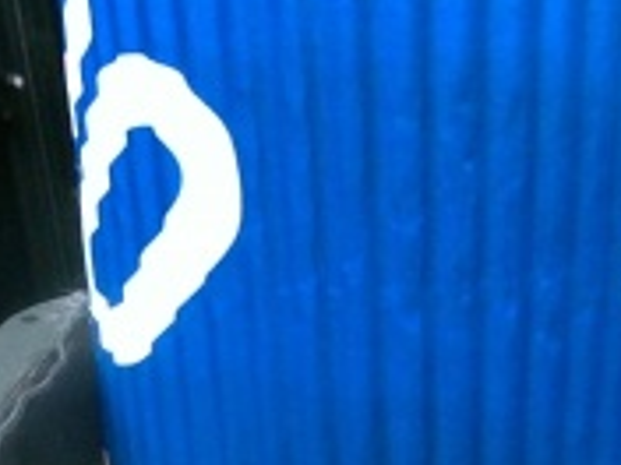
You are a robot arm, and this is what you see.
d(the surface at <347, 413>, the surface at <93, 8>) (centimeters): 4
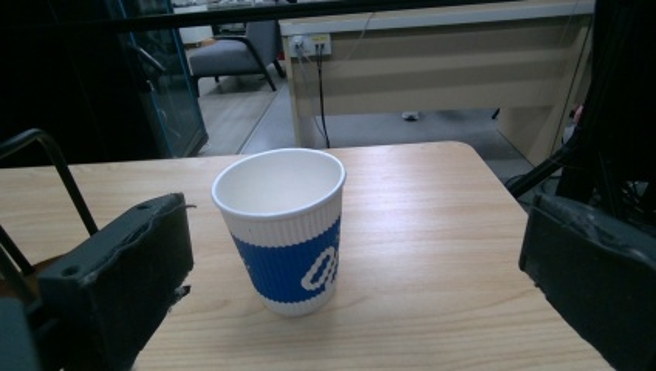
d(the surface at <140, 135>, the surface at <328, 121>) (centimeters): 127
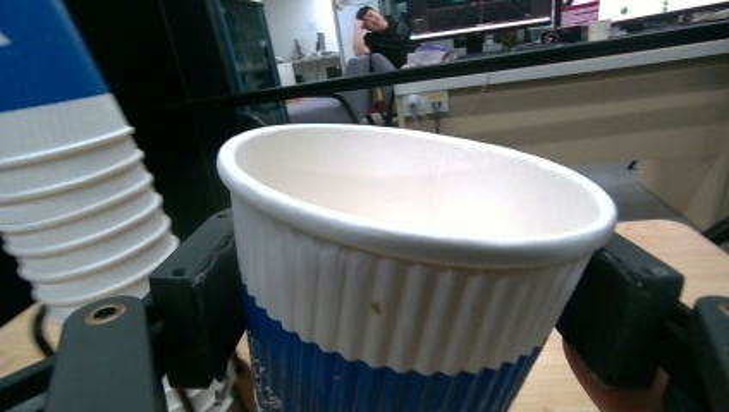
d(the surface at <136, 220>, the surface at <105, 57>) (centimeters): 129
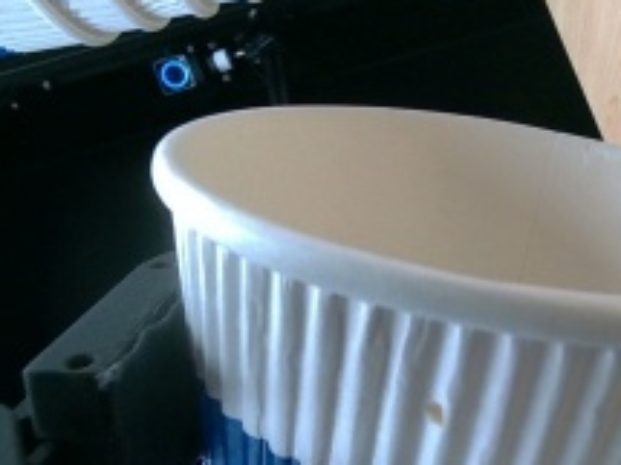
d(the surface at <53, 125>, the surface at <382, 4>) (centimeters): 77
